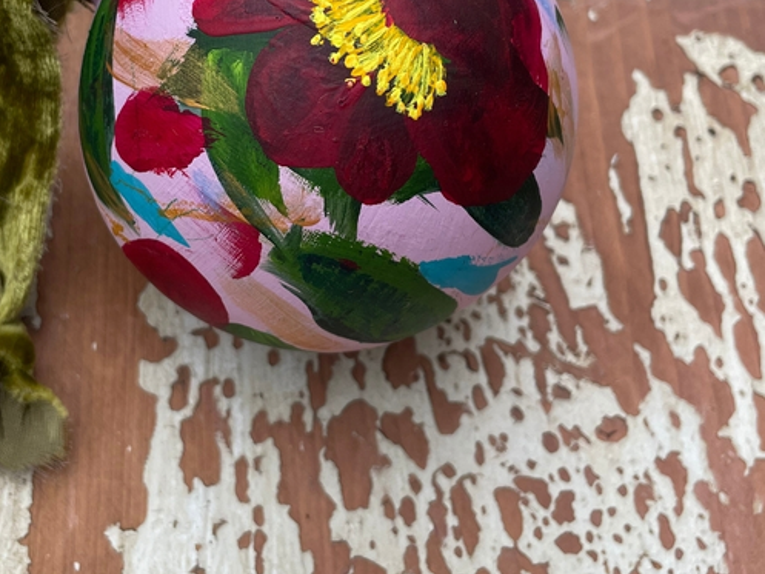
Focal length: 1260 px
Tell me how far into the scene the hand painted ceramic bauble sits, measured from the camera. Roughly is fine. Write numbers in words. Nineteen centimetres.
